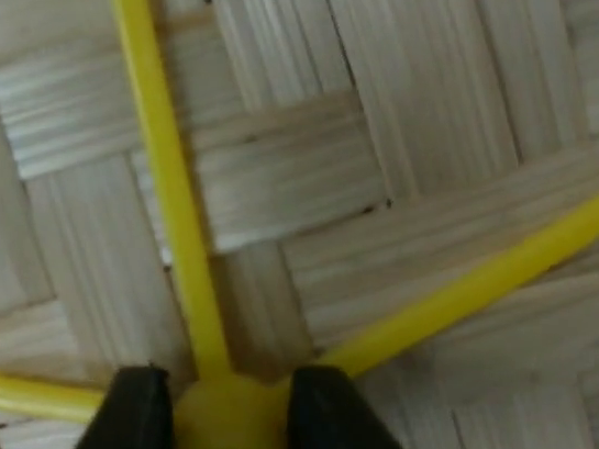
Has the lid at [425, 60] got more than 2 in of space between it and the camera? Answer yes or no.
Yes.
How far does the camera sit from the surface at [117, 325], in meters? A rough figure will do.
About 0.12 m.
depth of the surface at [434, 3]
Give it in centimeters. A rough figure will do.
About 12 cm.
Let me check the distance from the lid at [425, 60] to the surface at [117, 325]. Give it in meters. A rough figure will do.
About 0.05 m.
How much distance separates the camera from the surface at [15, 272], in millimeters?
About 122 mm.
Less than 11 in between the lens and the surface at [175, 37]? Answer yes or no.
Yes.
